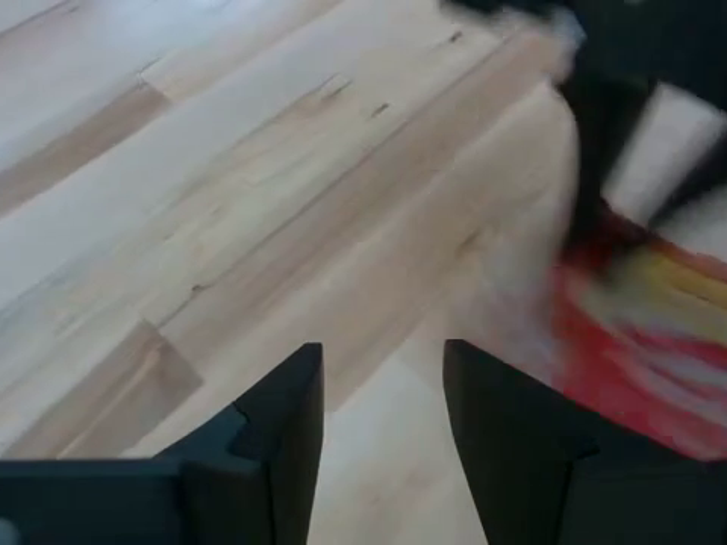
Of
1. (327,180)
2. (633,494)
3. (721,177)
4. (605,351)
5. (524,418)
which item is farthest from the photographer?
(327,180)

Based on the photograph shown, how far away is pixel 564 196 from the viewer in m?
0.252

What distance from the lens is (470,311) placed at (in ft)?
0.709

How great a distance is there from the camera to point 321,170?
251 millimetres

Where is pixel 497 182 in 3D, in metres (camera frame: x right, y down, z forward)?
(0.068, -0.046, 0.254)

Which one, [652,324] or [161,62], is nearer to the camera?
[652,324]

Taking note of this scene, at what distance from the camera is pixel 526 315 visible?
216 mm

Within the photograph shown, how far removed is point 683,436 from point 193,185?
0.783 ft

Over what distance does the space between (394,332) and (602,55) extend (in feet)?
0.409

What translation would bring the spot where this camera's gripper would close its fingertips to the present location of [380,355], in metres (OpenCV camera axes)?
(0.003, 0.014, 0.093)

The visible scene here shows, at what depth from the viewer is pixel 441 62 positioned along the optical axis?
30.0cm

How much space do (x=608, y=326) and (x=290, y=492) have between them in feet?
0.614

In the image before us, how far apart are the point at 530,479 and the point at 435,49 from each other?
0.955 ft

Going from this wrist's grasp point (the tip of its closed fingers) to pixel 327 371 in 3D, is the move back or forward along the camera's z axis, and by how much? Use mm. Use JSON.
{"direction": "forward", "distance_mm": 88}

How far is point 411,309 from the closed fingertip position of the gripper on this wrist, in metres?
0.106

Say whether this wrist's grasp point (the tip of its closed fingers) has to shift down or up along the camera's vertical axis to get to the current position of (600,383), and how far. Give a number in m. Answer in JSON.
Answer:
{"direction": "down", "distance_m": 0.025}

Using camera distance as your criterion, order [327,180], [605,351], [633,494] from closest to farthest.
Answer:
[633,494]
[605,351]
[327,180]

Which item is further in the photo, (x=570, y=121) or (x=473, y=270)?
(x=570, y=121)

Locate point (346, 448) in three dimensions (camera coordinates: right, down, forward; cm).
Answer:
(-0.7, 6.6, 18.3)

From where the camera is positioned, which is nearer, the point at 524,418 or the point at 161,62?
the point at 524,418

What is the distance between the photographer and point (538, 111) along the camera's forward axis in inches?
11.16

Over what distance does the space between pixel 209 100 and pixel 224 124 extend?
0.87 inches

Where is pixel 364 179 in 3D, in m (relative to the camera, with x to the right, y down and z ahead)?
(0.000, -0.047, 0.250)

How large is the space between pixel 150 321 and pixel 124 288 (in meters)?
0.021

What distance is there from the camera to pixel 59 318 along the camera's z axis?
0.201m

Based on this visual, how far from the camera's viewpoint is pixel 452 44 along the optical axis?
0.310 m

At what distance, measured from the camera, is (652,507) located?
47mm
